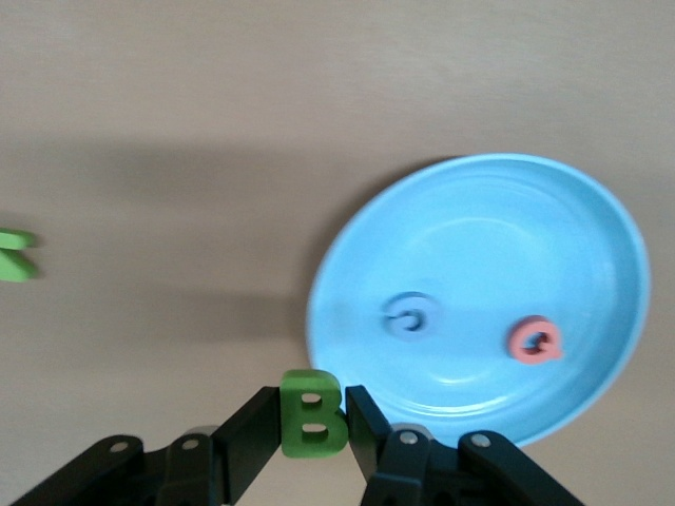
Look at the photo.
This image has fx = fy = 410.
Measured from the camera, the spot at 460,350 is 26.9 centimetres away.
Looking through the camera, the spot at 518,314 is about 26.2 centimetres away.
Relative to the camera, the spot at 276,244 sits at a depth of 24.2 centimetres.
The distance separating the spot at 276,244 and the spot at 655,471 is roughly 34.0 centimetres.
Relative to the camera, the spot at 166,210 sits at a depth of 23.3 centimetres.
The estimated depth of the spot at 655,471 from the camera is 31.5 centimetres.
